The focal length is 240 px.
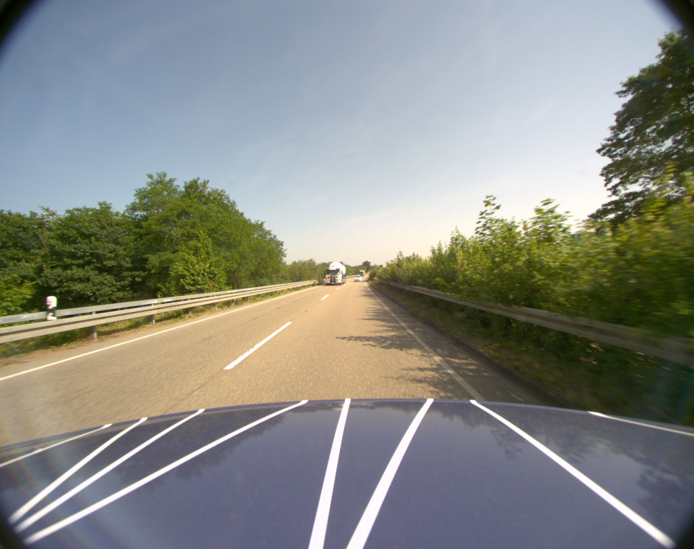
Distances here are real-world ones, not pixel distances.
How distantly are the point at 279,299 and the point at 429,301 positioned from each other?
1228cm

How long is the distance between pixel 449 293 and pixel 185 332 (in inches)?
333

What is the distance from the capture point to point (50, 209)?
25771 millimetres

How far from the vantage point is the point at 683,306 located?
7.38 ft

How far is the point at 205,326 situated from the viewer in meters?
8.82

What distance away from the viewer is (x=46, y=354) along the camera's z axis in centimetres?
600

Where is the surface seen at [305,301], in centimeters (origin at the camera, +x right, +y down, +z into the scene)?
(-279, 162, 1597)

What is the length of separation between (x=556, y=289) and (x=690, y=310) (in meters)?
1.66

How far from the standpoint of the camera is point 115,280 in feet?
77.4

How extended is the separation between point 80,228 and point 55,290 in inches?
248

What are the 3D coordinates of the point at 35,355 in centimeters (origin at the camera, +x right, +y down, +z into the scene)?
(-752, 186, 586)

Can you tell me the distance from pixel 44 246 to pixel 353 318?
36.0m

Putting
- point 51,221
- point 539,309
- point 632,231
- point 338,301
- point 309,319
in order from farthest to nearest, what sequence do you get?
point 51,221
point 338,301
point 309,319
point 539,309
point 632,231

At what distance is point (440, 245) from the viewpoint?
9.96 m

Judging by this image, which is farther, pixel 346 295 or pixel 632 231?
pixel 346 295

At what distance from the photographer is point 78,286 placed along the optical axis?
2091cm

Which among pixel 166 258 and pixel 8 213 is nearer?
pixel 166 258

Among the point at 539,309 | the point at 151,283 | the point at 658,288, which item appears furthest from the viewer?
the point at 151,283

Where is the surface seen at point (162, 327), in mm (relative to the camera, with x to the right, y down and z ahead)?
(-7144, 1950, 9392)

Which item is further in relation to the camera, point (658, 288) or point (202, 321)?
point (202, 321)

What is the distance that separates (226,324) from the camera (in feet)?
29.6

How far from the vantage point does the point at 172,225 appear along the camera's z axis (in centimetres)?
2318

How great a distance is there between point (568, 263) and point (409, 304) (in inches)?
306
